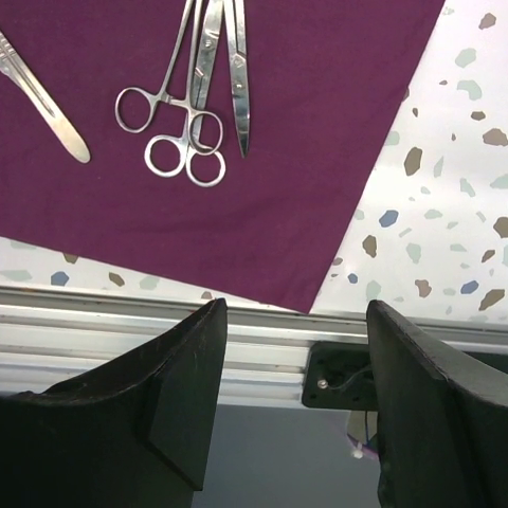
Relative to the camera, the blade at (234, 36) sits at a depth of 252 millimeters.
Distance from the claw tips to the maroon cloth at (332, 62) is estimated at 186 millimeters.
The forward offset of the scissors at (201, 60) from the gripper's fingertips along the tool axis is 178 millimeters.
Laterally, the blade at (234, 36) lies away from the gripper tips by 39 millimeters left.
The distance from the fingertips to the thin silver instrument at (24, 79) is 238 millimeters.
